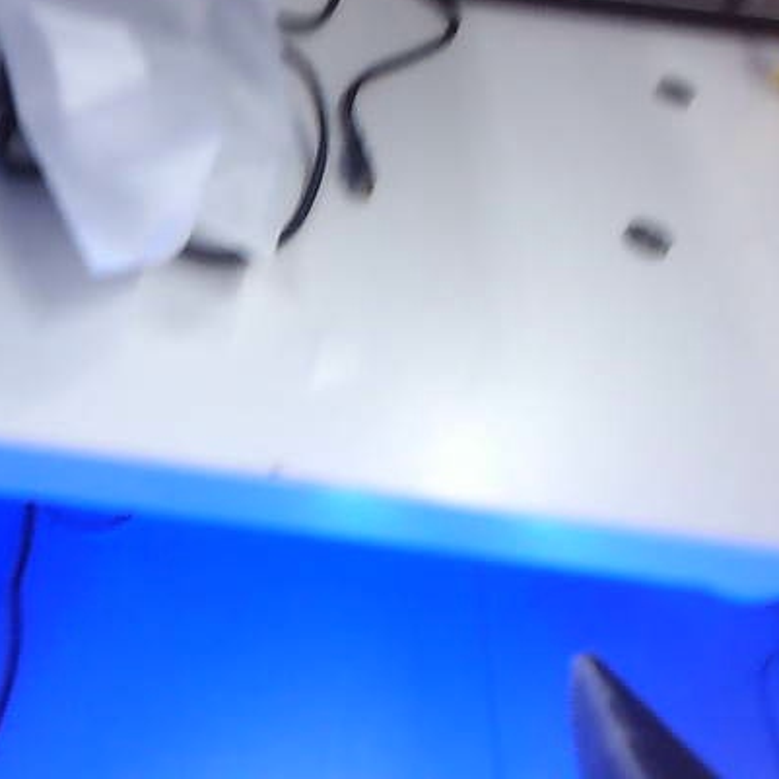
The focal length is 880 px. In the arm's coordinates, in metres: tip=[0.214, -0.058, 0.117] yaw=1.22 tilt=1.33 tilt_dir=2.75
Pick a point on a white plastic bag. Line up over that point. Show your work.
White plastic bag: pixel (133, 16)
Going straight down, the gripper lands: below the image
Error right in the image ≈ -0.053 m
Error up in the image ≈ 0.270 m
Image right, in the arm's axes = (cos(yaw), sin(yaw)) = (cos(1.22), sin(1.22)) = (0.344, 0.939)
Image up, in the arm's axes = (-sin(yaw), cos(yaw)) = (-0.939, 0.344)
Move = error right * image right + error up * image up = -0.053 * (0.344, 0.939) + 0.270 * (-0.939, 0.344) = (-0.272, 0.043) m
Goal = tip + move = (0.214, -0.058) + (-0.272, 0.043) = (-0.058, -0.015) m
Distance to move = sqrt((-0.272)^2 + 0.043^2) = 0.275 m
Lined up before moving (within 0.02 m)? 0.275 >= 0.02, so no
